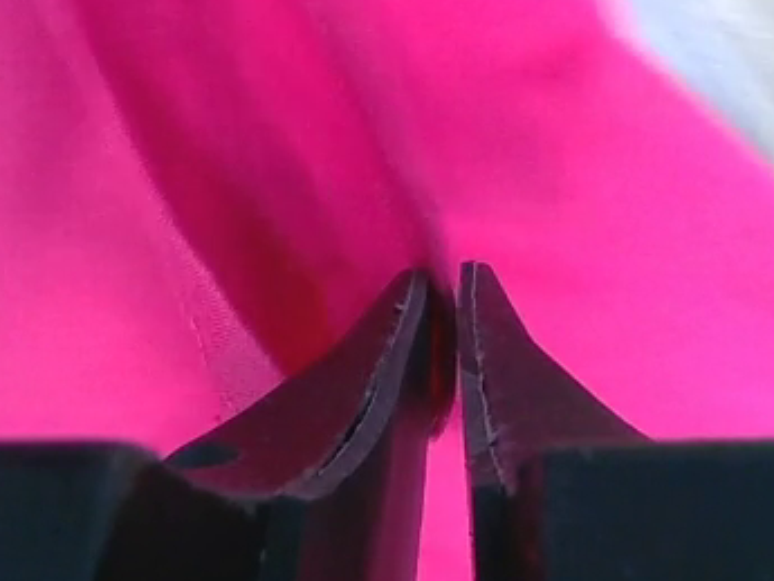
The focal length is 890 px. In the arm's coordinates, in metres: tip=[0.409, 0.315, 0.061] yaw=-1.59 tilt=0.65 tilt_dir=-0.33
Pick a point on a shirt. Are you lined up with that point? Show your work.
Shirt: pixel (48, 75)
Going straight down, the gripper lands at: (426, 250)
Offset right in the picture ≈ -0.063 m
Offset up in the picture ≈ 0.036 m
Picture right, in the arm's axes = (cos(yaw), sin(yaw)) = (cos(-1.59), sin(-1.59)) = (-0.019, -1.000)
Picture up, in the arm's axes = (-sin(yaw), cos(yaw)) = (1.000, -0.019)
Move = offset right * picture right + offset up * picture up = -0.063 * (-0.019, -1.000) + 0.036 * (1.000, -0.019) = (0.037, 0.062) m
New position = tip + move = (0.409, 0.315) + (0.037, 0.062) = (0.446, 0.377) m
Length of the move = sqrt(0.037^2 + 0.062^2) = 0.072 m
Lined up (within 0.02 m)? 0.072 >= 0.02, so no
